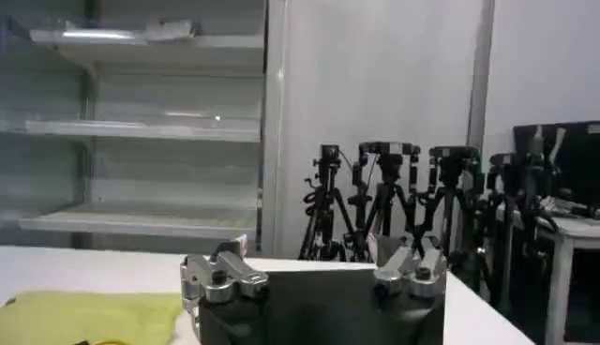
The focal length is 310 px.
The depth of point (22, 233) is 117.7 centimeters.
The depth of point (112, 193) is 150.7 centimeters.
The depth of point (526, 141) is 159.4 centimeters.
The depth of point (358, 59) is 166.6 centimeters.
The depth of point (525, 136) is 160.8 centimeters.
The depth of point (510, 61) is 167.3 centimeters.
